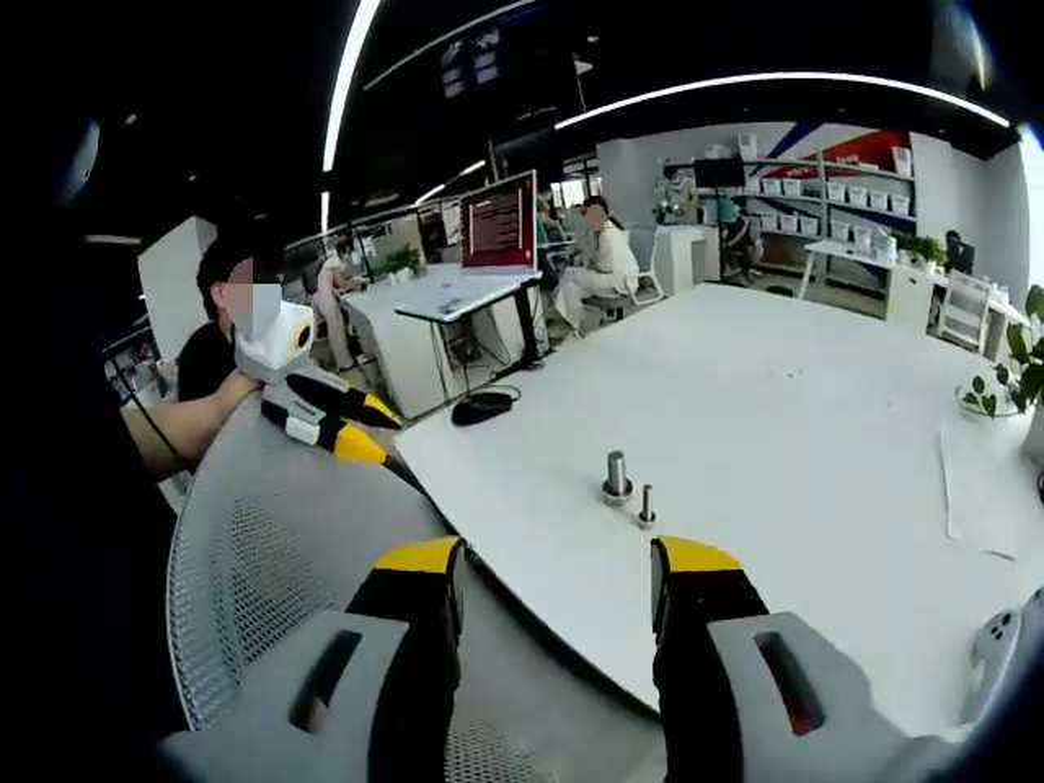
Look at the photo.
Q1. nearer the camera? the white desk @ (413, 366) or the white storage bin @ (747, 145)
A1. white desk

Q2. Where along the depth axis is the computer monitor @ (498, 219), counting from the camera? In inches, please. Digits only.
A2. 31.9

